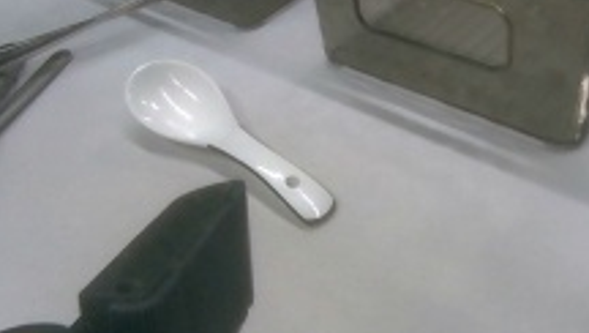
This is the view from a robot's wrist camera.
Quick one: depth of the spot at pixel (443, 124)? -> The depth is 10.9 in.
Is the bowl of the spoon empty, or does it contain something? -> The bowl of the spoon is empty.
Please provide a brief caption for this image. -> White spoon on a pale surface near a dark gripper
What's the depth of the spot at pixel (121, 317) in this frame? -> Roughly 2.6 in from the viewpoint.
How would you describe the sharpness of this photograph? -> Slightly blurry and low in resolution.
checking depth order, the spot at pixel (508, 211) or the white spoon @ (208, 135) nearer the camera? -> The spot at pixel (508, 211) is closer.
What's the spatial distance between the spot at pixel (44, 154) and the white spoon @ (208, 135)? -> Roughly 3.4 in in a straight line.
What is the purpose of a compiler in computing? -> A compiler translates source code written in a programming language into another form, typically machine code that a computer can execute.
